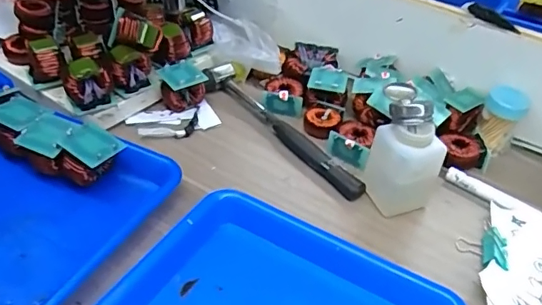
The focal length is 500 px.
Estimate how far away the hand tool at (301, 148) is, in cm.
57.1
